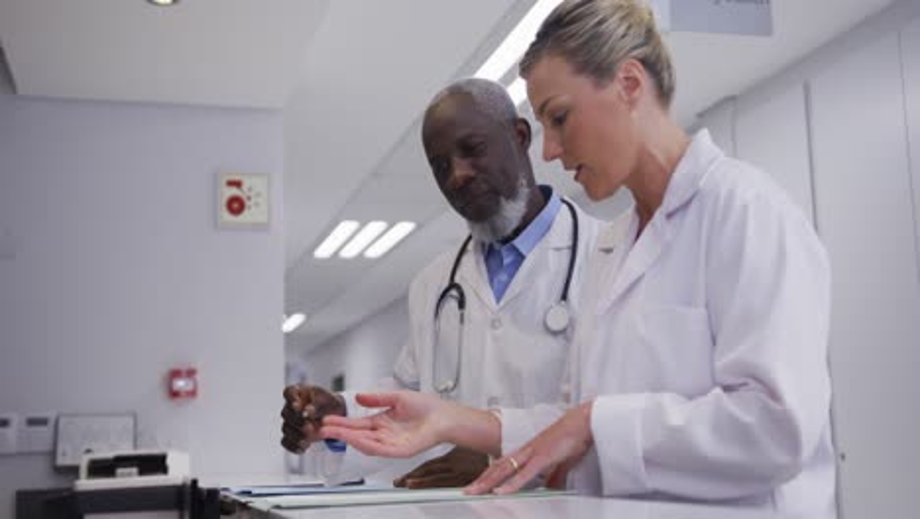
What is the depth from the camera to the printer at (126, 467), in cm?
274.8
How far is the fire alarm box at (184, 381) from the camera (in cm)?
344.3
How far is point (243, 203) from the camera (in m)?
3.586
